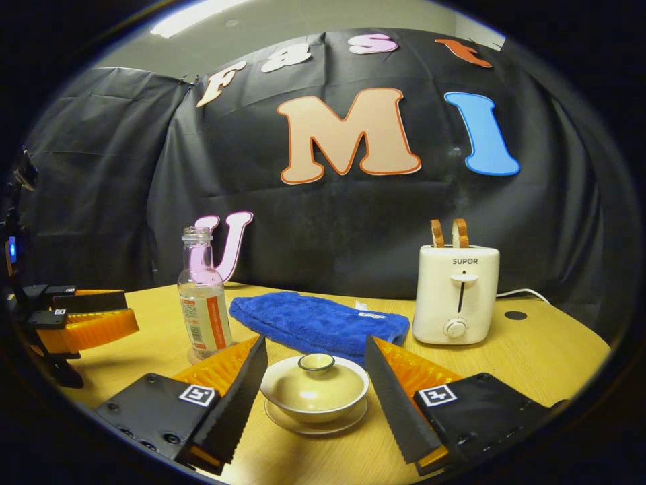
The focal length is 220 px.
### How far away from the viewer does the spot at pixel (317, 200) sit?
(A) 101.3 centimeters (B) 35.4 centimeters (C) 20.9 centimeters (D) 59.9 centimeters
D

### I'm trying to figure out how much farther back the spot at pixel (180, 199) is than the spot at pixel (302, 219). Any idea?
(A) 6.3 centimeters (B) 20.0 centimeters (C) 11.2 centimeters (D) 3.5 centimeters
B

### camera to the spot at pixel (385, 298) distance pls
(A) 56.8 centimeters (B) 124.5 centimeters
A

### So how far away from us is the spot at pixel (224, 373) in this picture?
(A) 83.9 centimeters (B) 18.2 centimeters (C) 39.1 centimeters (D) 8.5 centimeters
D

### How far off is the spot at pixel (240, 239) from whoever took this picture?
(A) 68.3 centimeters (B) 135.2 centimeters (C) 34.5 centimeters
A

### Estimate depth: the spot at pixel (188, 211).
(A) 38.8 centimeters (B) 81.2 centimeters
B

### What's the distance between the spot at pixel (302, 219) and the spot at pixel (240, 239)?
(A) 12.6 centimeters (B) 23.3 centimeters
B

